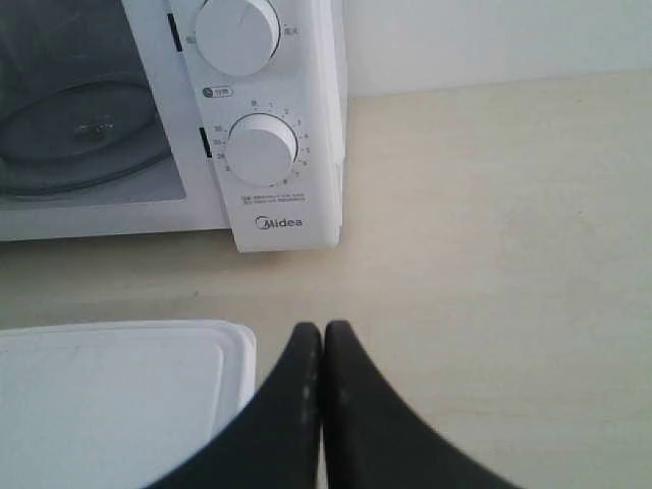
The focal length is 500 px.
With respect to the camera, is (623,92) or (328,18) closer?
(328,18)

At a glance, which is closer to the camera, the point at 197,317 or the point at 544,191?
the point at 197,317

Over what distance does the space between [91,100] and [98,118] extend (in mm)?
60

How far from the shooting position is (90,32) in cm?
56.5

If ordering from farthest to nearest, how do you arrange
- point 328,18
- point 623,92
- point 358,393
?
point 623,92 → point 328,18 → point 358,393

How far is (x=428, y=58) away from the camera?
0.627 metres

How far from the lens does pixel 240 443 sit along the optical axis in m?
0.069

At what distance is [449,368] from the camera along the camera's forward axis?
1.009 ft

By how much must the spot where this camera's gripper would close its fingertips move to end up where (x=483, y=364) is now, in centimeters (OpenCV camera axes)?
(9.7, 5.4, 18.6)

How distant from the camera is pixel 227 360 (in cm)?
32.8

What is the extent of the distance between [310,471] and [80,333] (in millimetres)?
269

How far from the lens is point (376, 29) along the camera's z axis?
1.996ft

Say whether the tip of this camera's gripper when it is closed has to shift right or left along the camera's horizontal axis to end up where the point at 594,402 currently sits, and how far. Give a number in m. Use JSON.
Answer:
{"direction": "right", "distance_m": 0.149}

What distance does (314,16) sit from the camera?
28.8cm

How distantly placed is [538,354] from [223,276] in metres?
0.232

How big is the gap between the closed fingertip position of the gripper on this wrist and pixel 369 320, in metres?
0.231

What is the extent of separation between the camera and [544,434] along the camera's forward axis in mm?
268

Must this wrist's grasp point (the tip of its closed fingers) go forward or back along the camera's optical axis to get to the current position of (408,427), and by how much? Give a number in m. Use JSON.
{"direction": "back", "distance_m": 0.046}

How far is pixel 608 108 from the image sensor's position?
1.813 feet

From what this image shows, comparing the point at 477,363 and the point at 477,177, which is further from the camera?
the point at 477,177

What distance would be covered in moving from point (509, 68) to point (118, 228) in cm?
49.5

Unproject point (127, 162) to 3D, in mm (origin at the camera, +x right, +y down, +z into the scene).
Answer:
(-178, -55, 457)

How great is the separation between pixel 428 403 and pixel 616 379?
0.353ft

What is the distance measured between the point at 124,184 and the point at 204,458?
39.9 cm

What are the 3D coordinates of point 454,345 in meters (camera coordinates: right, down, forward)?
(0.083, 0.078, 0.320)

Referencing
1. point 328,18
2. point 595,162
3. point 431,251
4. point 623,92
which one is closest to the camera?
point 328,18

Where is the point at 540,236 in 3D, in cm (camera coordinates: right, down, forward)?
(16.9, 1.0, 39.5)
